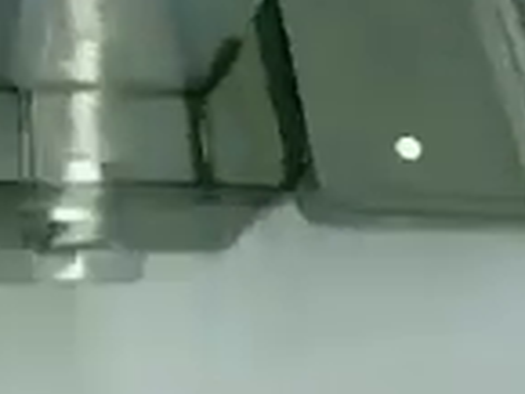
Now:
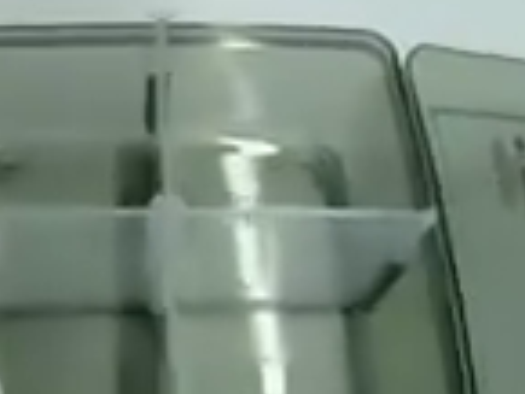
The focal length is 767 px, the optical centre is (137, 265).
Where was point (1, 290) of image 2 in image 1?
out of view
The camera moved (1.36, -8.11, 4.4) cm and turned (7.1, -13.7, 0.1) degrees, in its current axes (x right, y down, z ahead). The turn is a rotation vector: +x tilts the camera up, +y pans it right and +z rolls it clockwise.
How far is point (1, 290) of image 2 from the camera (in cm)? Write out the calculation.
Same point in image 1: out of view, so can't triangulate
Depth ≈ 18.6 cm
